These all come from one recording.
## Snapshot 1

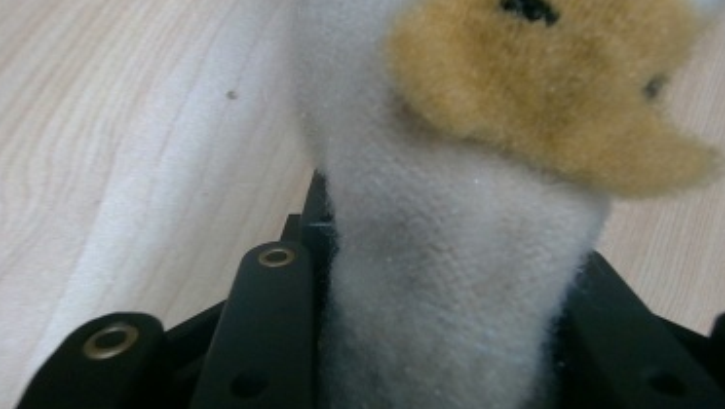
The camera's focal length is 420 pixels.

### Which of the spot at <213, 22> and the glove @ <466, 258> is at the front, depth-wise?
the glove @ <466, 258>

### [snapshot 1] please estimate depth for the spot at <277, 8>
179 millimeters

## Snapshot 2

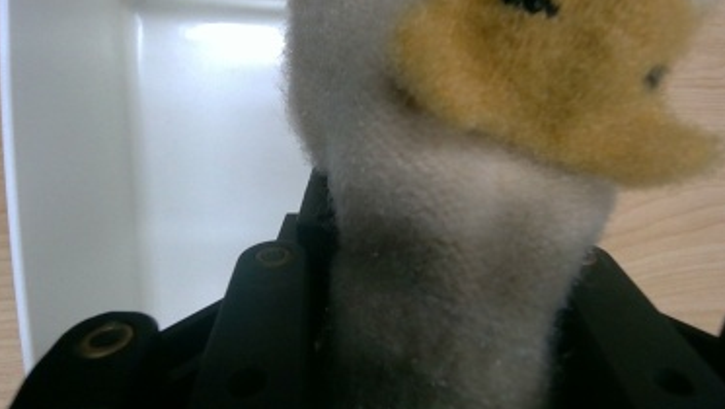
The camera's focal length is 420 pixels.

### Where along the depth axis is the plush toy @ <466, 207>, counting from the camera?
59 millimeters

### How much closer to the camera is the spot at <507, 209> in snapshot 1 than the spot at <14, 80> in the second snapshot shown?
132 millimeters

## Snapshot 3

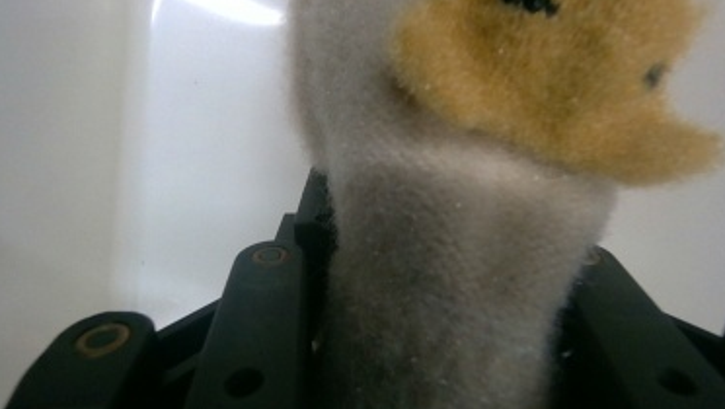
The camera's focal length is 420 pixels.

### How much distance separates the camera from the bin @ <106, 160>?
150 millimeters

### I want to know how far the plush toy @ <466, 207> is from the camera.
58 millimeters

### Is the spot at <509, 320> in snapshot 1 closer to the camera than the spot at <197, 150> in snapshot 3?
yes

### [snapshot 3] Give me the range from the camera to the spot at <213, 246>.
160 millimeters

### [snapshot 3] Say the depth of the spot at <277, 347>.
57 millimeters

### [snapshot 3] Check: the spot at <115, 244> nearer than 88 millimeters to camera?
no

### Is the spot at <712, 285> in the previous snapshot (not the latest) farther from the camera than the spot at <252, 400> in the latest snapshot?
yes

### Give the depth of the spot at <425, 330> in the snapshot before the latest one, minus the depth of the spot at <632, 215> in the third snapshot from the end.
-120 millimeters

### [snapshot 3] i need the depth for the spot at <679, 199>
214 millimeters

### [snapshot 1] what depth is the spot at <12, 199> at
149 millimeters

